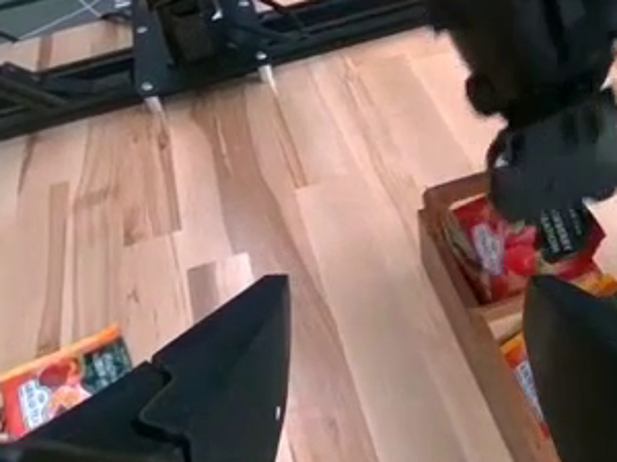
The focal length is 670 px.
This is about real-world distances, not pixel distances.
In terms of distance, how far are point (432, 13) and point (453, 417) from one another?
0.22m

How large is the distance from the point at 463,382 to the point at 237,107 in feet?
1.08

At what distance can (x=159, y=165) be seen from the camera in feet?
1.83

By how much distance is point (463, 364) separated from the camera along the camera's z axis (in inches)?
15.18

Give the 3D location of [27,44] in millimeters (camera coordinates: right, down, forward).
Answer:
(-308, -208, 743)

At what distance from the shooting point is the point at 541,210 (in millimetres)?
250

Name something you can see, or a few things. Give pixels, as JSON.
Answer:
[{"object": "red sachet", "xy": [511, 235]}]

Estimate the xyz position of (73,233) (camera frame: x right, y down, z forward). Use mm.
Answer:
(-178, 0, 523)

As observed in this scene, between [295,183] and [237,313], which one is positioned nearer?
[237,313]

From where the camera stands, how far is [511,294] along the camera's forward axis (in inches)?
13.85

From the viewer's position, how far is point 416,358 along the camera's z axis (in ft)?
1.29

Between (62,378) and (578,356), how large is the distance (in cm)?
39.4

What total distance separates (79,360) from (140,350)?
0.04 m

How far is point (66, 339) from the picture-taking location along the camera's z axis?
45.3 cm

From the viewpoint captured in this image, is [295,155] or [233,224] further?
[295,155]

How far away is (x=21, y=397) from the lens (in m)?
0.42

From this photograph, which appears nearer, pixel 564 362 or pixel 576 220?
pixel 564 362

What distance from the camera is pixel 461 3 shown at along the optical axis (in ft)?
0.87
